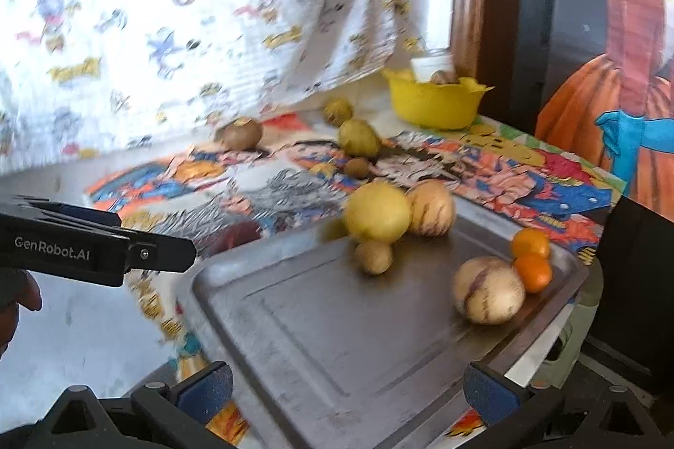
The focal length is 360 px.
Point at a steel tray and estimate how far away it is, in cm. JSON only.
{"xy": [343, 341], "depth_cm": 22.4}
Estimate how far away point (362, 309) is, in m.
0.248
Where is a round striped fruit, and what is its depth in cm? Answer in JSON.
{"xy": [488, 290], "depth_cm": 21.5}
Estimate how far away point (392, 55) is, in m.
0.636
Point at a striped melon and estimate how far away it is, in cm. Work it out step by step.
Position in the image: (432, 210)
Opposite edges: (429, 179), (433, 236)
Size in pixels = √((433 - 429)² + (236 - 179)²) = 57 px
True size ≈ 5.1 cm
Distance = focal length · true size / size in pixels = 360 · 5.1 / 57 = 32.2 cm
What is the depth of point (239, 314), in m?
0.237
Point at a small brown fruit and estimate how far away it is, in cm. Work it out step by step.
Position in the image: (373, 256)
Opposite edges: (353, 257), (392, 257)
Size in pixels = 392 - 353 = 39 px
True size ≈ 3.1 cm
Distance = focal length · true size / size in pixels = 360 · 3.1 / 39 = 28.6 cm
